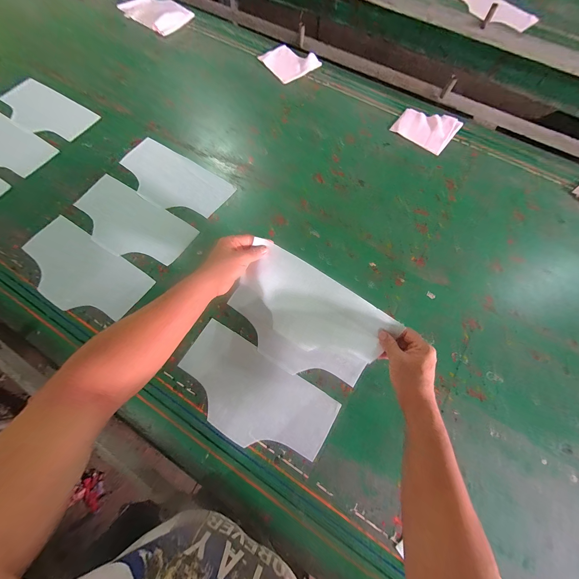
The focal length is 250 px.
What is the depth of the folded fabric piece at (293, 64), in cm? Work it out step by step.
Endpoints: (257, 57), (321, 64)
Actual span ≈ 22.2 cm
Span in pixels = √((321 - 257)² + (64 - 57)²) = 64 px
Distance from the camera = focal length · actual span / span in pixels = 250 · 22.2 / 64 = 86.7 cm
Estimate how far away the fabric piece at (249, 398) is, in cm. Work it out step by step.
Endpoints: (185, 354), (322, 446)
Actual span ≈ 33.6 cm
Span in pixels = √((322 - 185)² + (446 - 354)²) = 165 px
Distance from the camera = focal length · actual span / span in pixels = 250 · 33.6 / 165 = 50.9 cm
